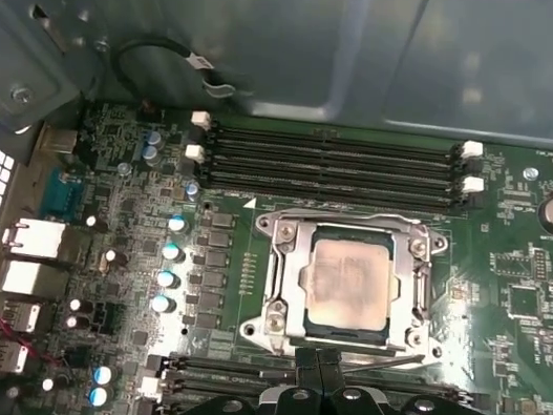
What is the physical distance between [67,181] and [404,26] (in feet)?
0.61

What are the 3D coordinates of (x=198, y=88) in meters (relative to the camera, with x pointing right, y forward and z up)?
(-0.042, 0.227, 0.064)

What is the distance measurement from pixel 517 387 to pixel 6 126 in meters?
0.27

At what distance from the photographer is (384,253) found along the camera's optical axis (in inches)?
8.26

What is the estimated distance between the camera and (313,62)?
19.6 centimetres

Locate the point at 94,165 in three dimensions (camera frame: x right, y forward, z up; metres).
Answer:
(-0.101, 0.235, 0.023)

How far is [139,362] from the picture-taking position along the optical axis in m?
0.20

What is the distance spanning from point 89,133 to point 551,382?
277 mm

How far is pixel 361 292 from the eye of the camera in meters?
0.20

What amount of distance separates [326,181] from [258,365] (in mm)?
101

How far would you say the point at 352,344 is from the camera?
0.660ft

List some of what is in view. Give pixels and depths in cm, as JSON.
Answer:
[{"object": "green motherboard", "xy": [547, 297], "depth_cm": 21.0}, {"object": "cpu cover", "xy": [292, 287], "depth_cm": 20.8}]

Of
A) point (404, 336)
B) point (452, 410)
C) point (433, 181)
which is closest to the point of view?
point (452, 410)

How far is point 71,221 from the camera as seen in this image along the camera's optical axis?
0.23 metres

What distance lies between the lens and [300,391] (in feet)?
0.38

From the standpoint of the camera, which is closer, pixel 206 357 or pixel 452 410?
pixel 452 410

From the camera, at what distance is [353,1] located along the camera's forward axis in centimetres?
15.6

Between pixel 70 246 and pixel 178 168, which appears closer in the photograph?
pixel 70 246
